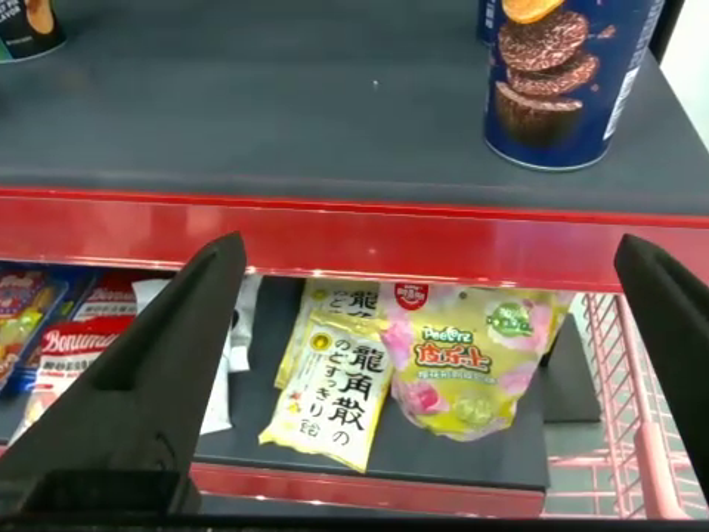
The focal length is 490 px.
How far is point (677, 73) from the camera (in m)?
2.330
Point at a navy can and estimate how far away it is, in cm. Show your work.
Position in the image: (567, 56)
Edges: (490, 74), (632, 87)
Span in the image = sqrt((632 - 490)^2 + (87 - 74)^2) = 143 px
Physical span: about 6.2 cm
Distance from the camera = focal length * physical span / span in the image = 490 * 6.2 / 143 = 21.2 cm
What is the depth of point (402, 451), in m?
0.571
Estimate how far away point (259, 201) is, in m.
0.234
